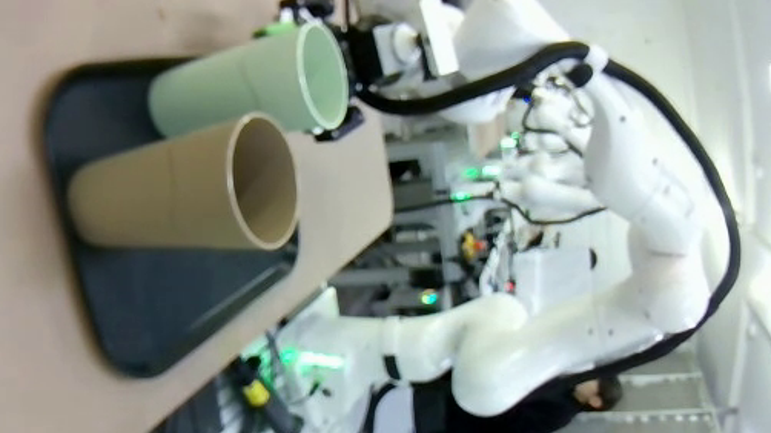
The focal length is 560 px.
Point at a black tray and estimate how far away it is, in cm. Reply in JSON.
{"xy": [157, 301], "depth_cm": 48.0}
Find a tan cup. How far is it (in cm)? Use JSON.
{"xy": [212, 189], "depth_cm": 31.5}
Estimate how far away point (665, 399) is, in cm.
413.2
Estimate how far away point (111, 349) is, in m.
0.426
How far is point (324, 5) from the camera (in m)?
0.510
